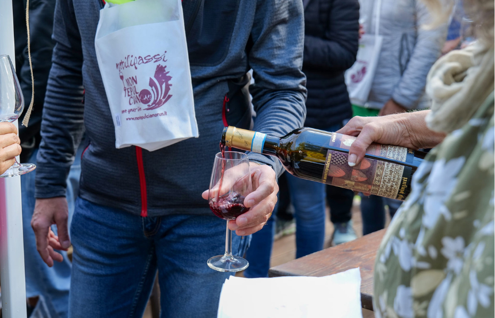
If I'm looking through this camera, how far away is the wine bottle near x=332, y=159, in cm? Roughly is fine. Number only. 98
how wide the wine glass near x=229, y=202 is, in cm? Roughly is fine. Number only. 6
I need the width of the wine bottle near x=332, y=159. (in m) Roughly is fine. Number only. 0.07
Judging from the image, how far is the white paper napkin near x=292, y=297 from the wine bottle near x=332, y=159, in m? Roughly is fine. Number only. 0.21
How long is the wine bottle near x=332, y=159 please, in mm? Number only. 271
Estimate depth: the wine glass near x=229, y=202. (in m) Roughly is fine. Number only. 1.00
